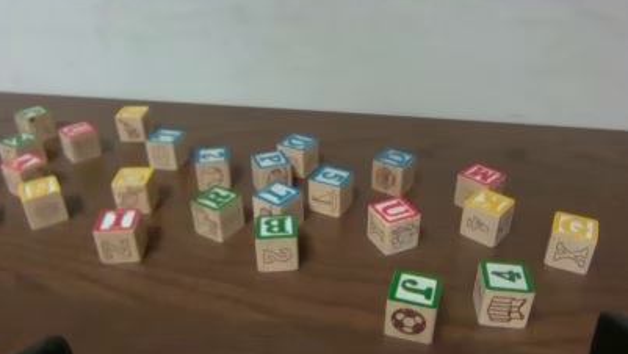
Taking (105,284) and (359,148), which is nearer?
(105,284)

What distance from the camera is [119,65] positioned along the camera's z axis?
65.8 centimetres

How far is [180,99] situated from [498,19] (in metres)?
0.397

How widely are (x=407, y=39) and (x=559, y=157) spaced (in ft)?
0.681

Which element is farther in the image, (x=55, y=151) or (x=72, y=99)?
(x=72, y=99)

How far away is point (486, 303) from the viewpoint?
0.317m

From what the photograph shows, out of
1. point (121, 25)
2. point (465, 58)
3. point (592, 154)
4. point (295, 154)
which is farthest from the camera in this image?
point (121, 25)

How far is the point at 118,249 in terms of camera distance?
37.7cm

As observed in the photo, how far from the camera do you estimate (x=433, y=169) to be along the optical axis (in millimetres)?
504

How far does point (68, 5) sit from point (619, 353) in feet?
2.285

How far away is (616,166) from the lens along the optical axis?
50.6 centimetres

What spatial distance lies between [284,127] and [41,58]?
35.1 cm

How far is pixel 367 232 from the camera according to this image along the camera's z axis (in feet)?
1.337

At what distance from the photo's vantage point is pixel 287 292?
1.167ft

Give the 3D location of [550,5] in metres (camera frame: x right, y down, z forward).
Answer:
(0.248, -0.180, 0.530)

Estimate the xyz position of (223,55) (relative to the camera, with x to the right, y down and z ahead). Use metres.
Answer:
(-0.111, -0.148, 0.625)

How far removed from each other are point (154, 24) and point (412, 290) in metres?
0.478

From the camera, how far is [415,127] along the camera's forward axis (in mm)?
590

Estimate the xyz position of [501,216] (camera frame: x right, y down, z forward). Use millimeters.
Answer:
(143, 30, 382)

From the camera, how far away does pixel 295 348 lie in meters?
0.311

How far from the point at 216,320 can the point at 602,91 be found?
19.20 inches

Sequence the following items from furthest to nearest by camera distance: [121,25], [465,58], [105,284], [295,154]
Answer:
[121,25] → [465,58] → [295,154] → [105,284]
